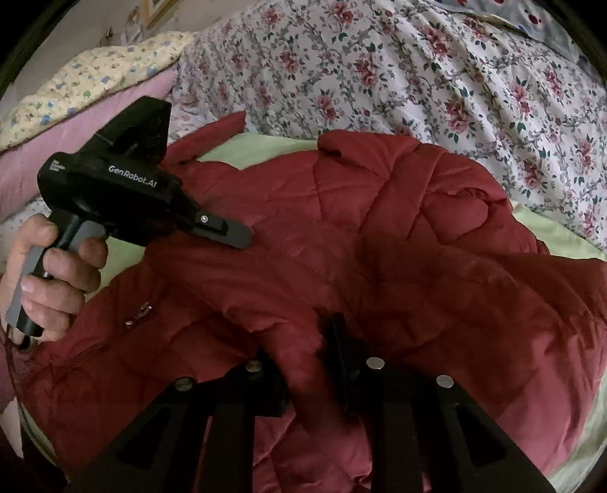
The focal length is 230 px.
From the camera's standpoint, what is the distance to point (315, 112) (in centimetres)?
36.0

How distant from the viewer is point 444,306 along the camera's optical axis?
125 mm

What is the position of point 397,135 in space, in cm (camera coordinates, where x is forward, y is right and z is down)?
(24.5, 11.0, -15.2)

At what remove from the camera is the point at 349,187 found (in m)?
0.198

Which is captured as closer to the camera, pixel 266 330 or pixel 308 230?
pixel 266 330

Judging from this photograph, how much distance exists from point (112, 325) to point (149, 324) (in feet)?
0.228

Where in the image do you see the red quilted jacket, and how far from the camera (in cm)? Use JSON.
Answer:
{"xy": [342, 235], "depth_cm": 16.7}

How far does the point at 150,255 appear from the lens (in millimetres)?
156

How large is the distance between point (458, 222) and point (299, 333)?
154mm

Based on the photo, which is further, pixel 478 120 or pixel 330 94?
pixel 330 94

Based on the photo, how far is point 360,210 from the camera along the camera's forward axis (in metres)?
0.185

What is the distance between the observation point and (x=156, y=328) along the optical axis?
0.592ft

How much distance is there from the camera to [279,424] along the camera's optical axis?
0.121 metres

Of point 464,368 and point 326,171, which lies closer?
point 464,368

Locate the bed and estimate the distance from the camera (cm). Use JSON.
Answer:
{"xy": [258, 148], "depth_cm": 41.8}

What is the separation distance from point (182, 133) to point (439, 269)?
604mm

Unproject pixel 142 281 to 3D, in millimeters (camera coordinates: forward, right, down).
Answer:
(222, -192, 26)

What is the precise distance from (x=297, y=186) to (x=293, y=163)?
47 mm

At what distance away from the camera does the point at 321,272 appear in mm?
150
